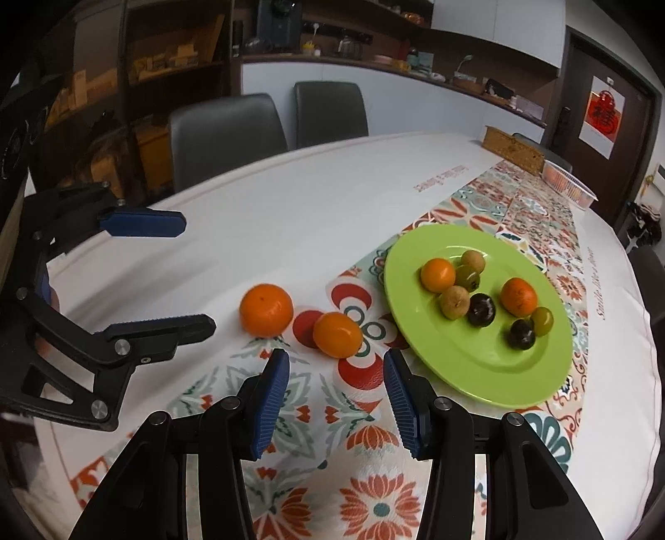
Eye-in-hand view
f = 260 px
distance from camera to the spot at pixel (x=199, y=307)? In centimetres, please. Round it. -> It's 20 cm away.
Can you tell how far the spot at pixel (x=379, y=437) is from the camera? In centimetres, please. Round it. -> 14 cm, roughly.
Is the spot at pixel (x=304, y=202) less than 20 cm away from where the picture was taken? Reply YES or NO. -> NO.
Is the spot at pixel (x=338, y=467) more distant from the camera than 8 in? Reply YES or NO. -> NO.
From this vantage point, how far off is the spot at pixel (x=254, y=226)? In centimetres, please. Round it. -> The spot at pixel (x=254, y=226) sits about 28 cm away.
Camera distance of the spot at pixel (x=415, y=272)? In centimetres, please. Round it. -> Depth: 23 cm.
